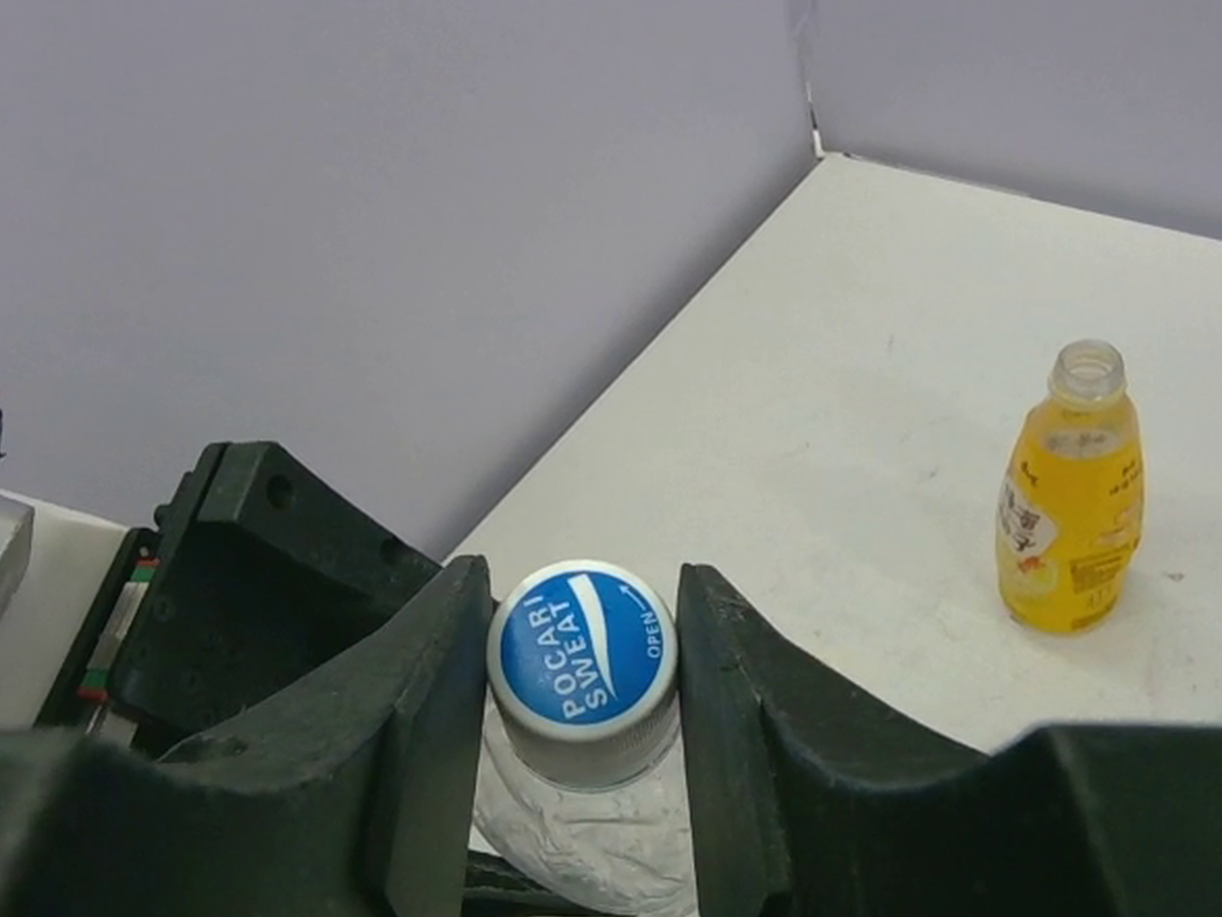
Question: Not the length, the width: how wide is the yellow bottle located at <1075, 477>?
[A] 7 cm
[B] 2 cm
[C] 12 cm
[D] 4 cm
Answer: A

Question: distance camera the cap located at <585, 647>
[A] 13 cm
[B] 28 cm
Answer: A

